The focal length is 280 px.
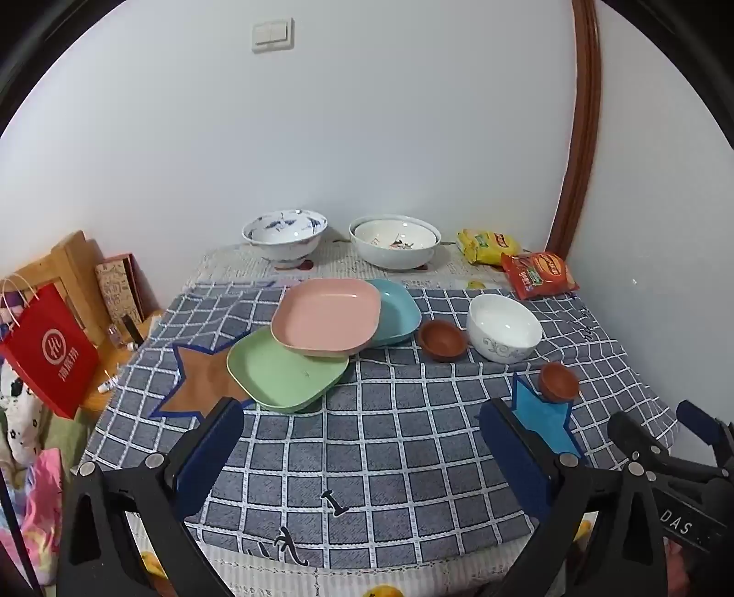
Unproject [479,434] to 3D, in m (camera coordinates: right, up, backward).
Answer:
(0.141, -0.138, -0.299)

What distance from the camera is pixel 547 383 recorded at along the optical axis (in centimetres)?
34.4

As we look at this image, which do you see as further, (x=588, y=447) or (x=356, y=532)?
(x=588, y=447)

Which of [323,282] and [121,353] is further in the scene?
[121,353]

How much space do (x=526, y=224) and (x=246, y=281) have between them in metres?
0.758

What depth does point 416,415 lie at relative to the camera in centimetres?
32.6

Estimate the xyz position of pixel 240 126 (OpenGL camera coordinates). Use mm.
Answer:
(-275, 436, -482)

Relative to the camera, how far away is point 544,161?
0.570 m

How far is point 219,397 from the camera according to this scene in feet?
1.047

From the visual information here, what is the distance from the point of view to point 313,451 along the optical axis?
0.276 metres

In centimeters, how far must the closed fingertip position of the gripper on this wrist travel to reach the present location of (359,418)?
20.7

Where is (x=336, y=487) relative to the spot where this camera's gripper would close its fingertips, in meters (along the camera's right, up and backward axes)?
(-0.026, -0.135, -0.119)

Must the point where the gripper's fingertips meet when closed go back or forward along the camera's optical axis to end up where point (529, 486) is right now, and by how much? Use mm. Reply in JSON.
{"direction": "back", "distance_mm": 67}

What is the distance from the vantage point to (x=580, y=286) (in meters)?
0.646

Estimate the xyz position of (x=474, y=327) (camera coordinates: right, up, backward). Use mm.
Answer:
(155, -10, -370)

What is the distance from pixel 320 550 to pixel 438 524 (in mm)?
118

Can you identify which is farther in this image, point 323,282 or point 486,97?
point 486,97

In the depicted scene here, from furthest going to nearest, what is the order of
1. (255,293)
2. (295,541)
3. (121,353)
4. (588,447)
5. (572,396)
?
(121,353), (255,293), (572,396), (588,447), (295,541)

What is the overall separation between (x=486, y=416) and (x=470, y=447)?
9.11 inches

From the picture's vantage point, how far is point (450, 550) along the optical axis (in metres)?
0.196

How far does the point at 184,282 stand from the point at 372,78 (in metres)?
0.729

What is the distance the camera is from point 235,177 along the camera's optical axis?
557 millimetres

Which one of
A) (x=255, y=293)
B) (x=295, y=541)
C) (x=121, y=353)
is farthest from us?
(x=121, y=353)

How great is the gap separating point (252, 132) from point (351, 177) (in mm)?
260

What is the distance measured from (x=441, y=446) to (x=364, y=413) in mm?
99

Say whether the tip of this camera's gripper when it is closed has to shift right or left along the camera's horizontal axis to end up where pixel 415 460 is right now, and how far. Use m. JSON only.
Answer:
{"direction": "right", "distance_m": 0.058}

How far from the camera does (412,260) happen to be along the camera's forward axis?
531 millimetres
